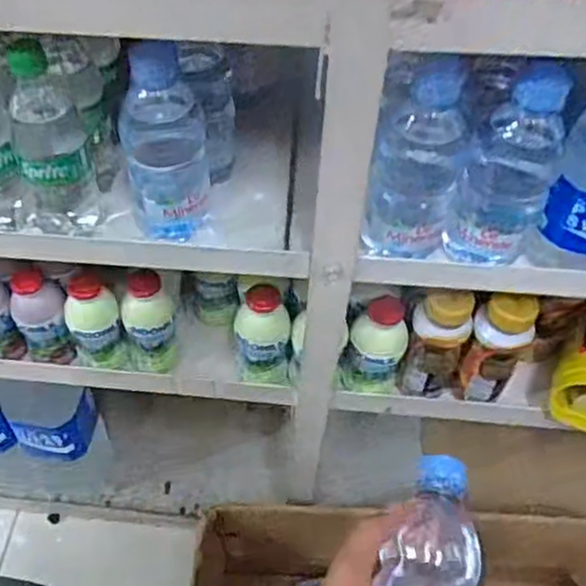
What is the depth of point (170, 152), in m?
0.48
